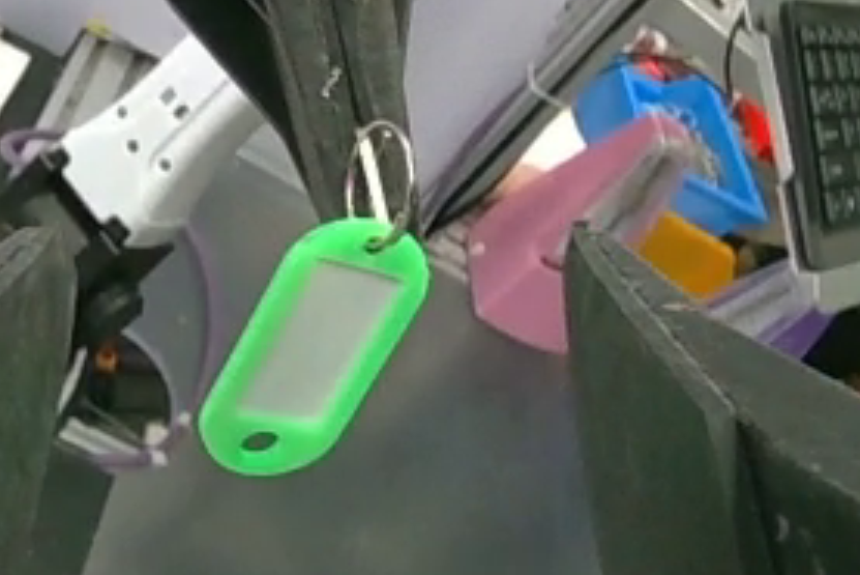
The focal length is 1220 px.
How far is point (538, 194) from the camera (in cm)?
96.4
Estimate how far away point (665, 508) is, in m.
0.104
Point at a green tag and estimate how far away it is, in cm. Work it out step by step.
Location: (315, 343)
Opposite edges: (253, 313), (372, 385)
Size in pixels = √((372 - 253)² + (385 - 313)²) = 139 px
Physical size ≈ 2.1 cm
Distance from the camera = focal length · physical size / size in pixels = 1220 · 2.1 / 139 = 18.4 cm
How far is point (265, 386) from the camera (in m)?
0.174
